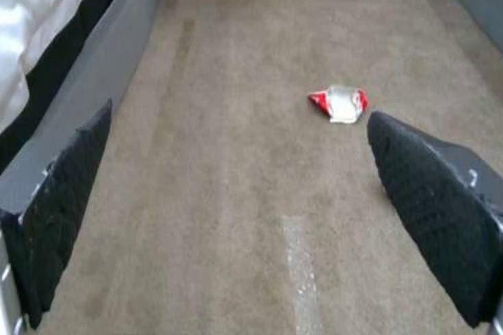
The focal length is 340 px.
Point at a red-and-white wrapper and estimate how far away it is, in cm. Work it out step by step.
Position in the image: (339, 103)
Opposite edges: (314, 104), (367, 104)
Size in pixels = 367 − 314 = 53 px
Actual size ≈ 14.8 cm
Depth = focal length × actual size ÷ size in pixels = 340 × 14.8 ÷ 53 = 94.9 cm
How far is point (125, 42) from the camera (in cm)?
102.4
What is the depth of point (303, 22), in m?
1.307
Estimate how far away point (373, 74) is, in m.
1.081
